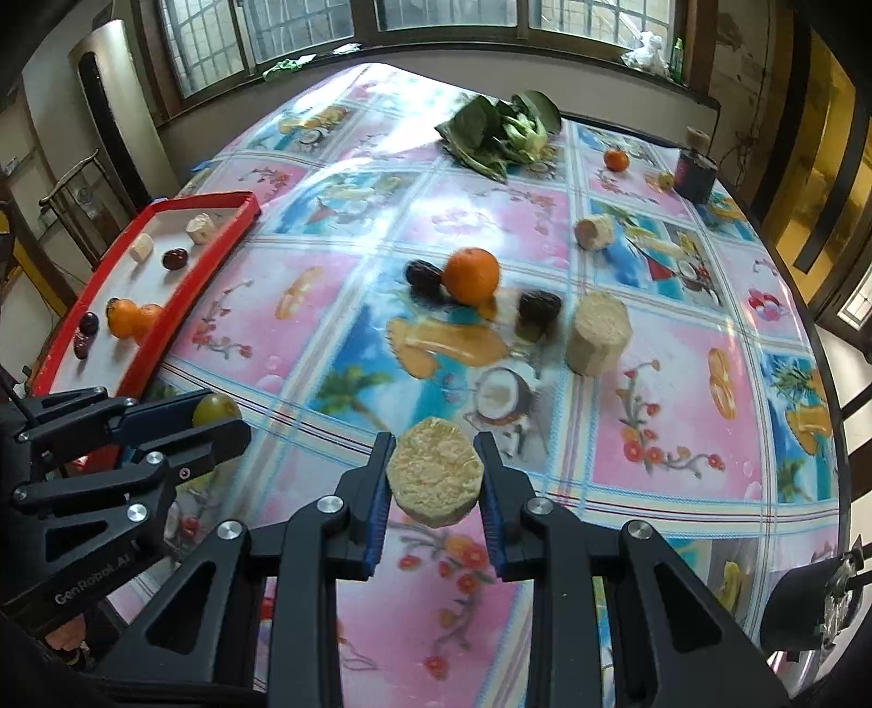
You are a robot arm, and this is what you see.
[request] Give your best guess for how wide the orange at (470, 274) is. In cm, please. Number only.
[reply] 3.2
